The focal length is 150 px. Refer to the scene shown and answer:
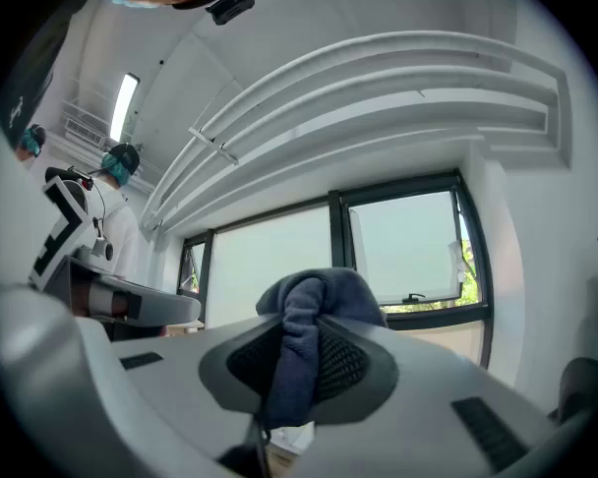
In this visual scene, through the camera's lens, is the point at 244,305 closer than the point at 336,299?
No

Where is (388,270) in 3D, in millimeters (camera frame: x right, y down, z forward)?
(658, 235, 970)

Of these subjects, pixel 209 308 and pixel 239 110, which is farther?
pixel 209 308

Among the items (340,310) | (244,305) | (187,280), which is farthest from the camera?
(187,280)

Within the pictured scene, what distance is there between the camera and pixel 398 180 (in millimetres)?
860

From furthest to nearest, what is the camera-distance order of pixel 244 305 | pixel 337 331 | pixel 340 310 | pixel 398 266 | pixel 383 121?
pixel 244 305, pixel 398 266, pixel 383 121, pixel 340 310, pixel 337 331

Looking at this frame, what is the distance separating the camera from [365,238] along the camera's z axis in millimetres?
1046

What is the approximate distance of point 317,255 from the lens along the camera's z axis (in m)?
1.109

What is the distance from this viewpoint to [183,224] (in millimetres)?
1633

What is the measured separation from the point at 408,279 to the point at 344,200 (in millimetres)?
746

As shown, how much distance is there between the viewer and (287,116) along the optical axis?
2.297 feet

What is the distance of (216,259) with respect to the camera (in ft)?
5.531

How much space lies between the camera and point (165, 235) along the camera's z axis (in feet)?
6.531

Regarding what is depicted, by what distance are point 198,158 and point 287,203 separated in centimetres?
86.9

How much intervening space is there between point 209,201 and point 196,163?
0.401 metres

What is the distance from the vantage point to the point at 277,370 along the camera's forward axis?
0.088 meters

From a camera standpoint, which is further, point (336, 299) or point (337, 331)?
point (336, 299)

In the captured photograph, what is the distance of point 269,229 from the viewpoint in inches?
54.76

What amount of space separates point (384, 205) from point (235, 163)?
115.8 centimetres

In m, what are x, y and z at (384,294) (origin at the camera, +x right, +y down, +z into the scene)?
(0.638, 0.420, 0.982)

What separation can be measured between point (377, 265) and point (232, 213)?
136.8 cm

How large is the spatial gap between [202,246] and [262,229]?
117.8cm

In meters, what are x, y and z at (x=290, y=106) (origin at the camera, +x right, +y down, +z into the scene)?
(-0.050, -0.716, 0.645)
